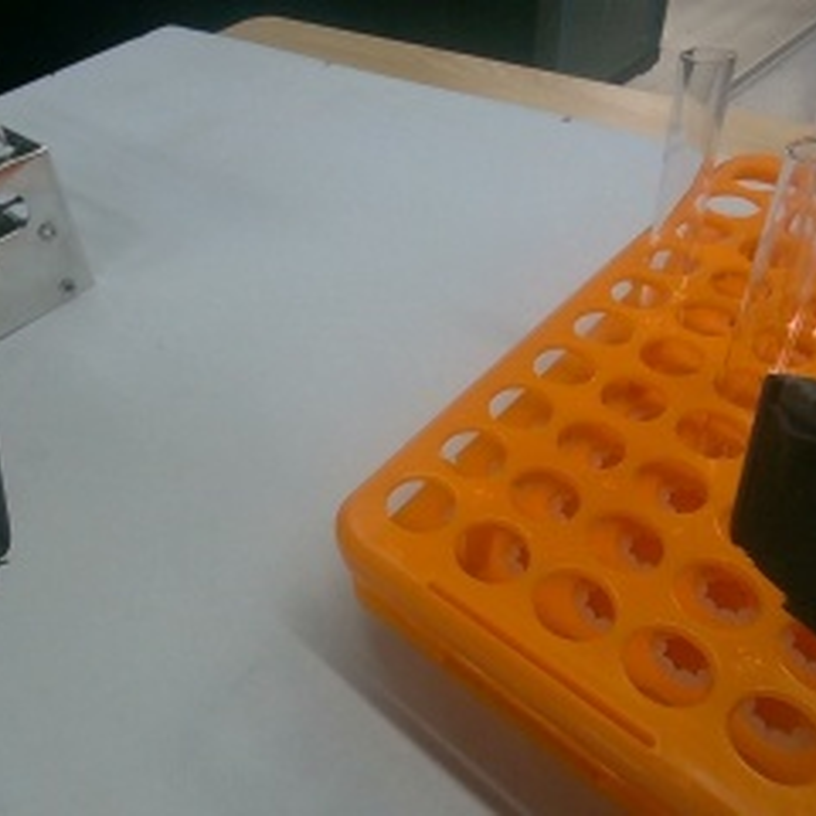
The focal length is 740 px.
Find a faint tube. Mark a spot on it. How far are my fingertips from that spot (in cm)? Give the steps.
Where the fingertips would meet: at (373, 450), depth: about 11.2 cm
Faint tube: at (708, 62), depth: about 20.9 cm
Ahead = object depth - fingertip depth = 20.9 - 11.2 = 9.7 cm
Right of the fingertips: about 10.3 cm
Down from the fingertips: about -10.5 cm
Total distance = sqrt(ahead^2 + right^2 + down^2) = sqrt(9.7^2 + 10.3^2 + (-10.5)^2) = 17.6 cm
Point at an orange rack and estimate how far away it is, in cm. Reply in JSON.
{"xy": [542, 555], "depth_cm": 17.7}
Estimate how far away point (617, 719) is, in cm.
15.0
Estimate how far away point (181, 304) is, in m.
0.353
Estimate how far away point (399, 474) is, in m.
0.201
